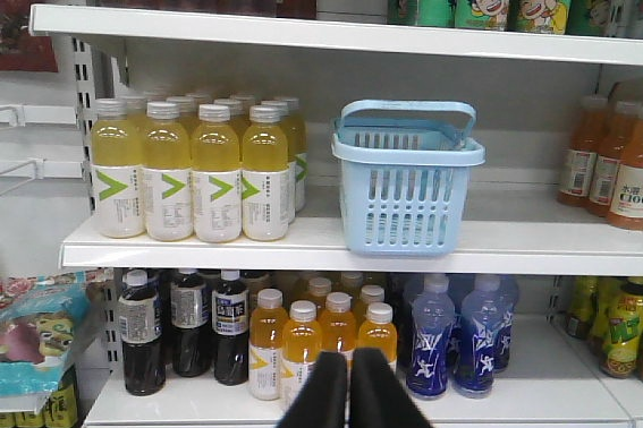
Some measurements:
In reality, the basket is 164mm wide.
